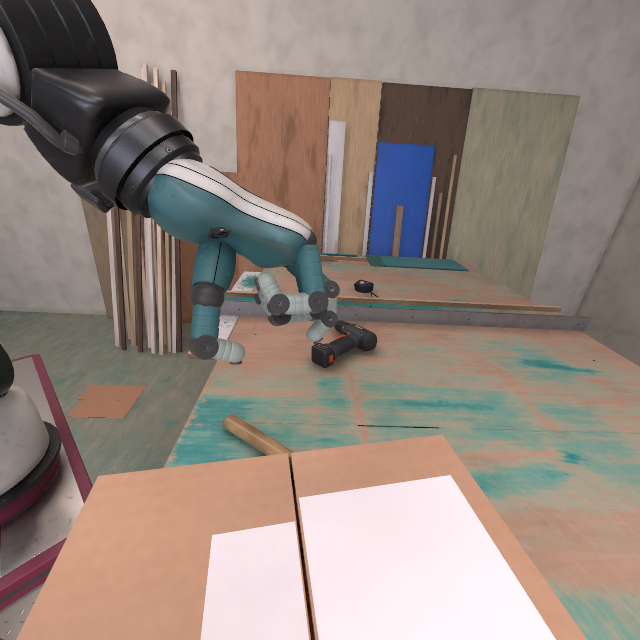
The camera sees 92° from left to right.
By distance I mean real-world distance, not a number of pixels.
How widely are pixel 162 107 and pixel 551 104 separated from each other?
2.857m

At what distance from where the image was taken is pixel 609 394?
770mm

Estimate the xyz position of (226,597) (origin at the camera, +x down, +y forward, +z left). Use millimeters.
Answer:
(143, 157, 48)

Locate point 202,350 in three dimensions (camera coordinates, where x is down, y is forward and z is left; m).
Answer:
(0.020, 0.203, 0.078)

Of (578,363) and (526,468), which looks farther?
(578,363)

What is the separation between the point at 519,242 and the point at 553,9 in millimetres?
1401

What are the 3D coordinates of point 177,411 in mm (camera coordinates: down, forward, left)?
(516, 1722, 804)

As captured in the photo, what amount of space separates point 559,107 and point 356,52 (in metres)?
1.434

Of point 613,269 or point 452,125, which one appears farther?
point 613,269

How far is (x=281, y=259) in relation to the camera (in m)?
0.237

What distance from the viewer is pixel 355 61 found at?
1975 millimetres

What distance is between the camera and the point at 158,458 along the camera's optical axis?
1.443m

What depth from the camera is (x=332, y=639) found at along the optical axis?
145mm

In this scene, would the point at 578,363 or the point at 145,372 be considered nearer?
the point at 578,363

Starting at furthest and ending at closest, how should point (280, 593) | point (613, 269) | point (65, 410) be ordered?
point (613, 269)
point (65, 410)
point (280, 593)

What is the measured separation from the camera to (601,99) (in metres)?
2.092

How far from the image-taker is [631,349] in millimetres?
2314

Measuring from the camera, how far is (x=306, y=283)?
0.705ft

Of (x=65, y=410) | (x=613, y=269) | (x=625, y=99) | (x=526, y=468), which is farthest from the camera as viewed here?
(x=613, y=269)

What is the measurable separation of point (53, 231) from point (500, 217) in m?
3.450

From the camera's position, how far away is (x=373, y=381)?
76.2 cm

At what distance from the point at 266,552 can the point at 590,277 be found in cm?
348.4

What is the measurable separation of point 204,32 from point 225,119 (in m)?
0.461
